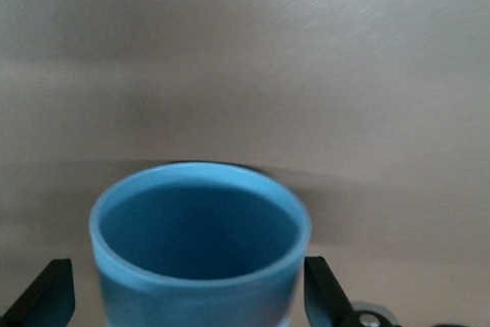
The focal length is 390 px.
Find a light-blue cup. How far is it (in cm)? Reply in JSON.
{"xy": [199, 242], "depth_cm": 18.1}
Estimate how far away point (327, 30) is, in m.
0.15
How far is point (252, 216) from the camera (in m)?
0.17
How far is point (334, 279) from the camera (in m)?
0.13
